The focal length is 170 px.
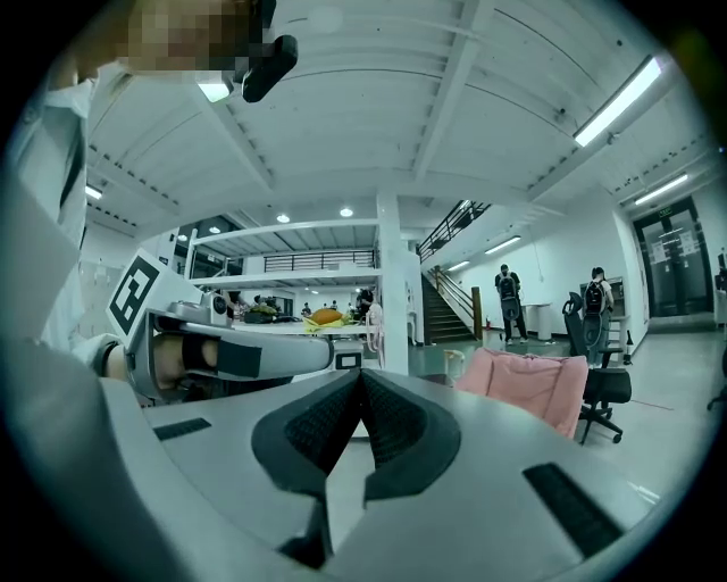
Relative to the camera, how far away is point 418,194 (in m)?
1.995

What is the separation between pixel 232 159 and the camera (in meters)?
1.397

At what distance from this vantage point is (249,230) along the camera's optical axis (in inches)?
51.41

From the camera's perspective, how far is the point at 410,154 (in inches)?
65.09

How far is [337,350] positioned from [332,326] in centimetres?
30.4

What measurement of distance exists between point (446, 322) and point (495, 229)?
8.252 feet

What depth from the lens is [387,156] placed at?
5.575 ft

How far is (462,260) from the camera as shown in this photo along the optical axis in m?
4.495

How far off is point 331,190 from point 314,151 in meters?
0.500

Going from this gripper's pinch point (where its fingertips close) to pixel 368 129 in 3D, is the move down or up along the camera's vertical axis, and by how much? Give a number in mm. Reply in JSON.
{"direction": "up", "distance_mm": 1607}

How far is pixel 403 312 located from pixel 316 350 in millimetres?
1627

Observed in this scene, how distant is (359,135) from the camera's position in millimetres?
1417

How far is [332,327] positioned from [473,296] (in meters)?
3.807

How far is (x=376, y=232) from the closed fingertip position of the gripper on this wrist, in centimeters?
148.3

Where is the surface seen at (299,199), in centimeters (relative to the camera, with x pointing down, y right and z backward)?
(-114.3, -85.7, -202.6)

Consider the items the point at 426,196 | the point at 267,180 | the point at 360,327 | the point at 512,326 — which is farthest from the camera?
the point at 512,326

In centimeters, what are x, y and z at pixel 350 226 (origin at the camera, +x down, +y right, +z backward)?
(-49.4, -11.8, -136.5)

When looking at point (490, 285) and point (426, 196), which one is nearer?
point (426, 196)

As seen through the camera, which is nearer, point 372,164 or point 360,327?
point 360,327

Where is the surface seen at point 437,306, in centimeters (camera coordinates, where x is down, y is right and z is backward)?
(48.5, 180.5, -402.4)

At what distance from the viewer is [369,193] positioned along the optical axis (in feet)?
6.656

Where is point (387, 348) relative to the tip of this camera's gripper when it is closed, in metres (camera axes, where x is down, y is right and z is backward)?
(0.549, 0.233, -1.501)

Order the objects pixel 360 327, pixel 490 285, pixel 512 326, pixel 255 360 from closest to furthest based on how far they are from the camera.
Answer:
pixel 255 360 → pixel 360 327 → pixel 512 326 → pixel 490 285

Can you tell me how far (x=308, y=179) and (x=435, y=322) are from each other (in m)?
3.776

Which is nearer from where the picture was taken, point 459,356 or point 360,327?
point 360,327

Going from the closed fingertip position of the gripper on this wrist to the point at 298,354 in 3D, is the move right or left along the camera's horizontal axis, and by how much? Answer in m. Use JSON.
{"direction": "left", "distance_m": 0.033}

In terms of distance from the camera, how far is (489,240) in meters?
3.947
